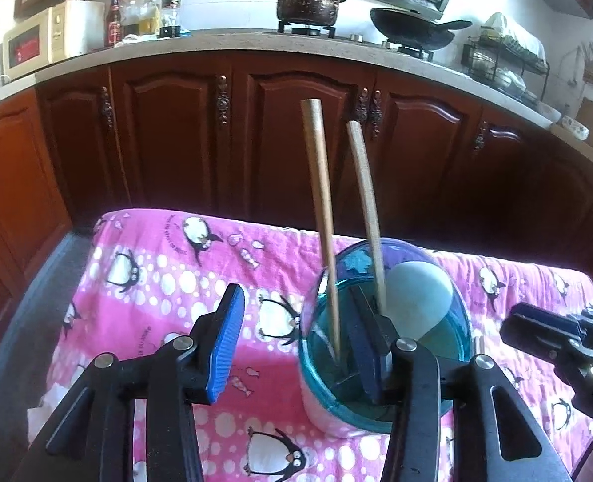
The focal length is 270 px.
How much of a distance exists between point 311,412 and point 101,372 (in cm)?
16.6

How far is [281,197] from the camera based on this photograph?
0.904m

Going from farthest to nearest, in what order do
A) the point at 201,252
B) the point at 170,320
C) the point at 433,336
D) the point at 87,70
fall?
the point at 87,70, the point at 201,252, the point at 170,320, the point at 433,336

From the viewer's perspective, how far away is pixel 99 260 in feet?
0.936

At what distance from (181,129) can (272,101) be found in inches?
11.34

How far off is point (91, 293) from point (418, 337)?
34.6 centimetres

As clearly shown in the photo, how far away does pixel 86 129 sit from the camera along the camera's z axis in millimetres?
675

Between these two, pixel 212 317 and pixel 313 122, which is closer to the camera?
pixel 212 317

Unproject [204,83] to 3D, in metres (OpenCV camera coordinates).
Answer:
(-0.255, -0.435, 0.642)

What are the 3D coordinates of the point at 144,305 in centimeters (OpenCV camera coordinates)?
(-16.1, 7.1, 25.5)

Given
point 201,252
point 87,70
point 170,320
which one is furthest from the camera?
point 87,70

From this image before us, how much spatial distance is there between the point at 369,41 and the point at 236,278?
123.4 centimetres

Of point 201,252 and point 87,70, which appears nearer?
point 201,252

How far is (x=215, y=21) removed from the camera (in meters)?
0.903

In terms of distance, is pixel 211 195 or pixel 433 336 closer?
pixel 433 336

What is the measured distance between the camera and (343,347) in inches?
7.28

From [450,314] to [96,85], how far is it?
100.4 cm

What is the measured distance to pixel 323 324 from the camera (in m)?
0.172

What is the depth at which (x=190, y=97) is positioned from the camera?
66.6 cm

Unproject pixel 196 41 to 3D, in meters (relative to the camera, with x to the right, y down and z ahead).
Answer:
(-0.265, -0.524, 0.545)

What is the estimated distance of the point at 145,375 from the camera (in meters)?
0.063

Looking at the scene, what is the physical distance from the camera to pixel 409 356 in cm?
7.3

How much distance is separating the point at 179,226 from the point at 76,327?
18.7cm
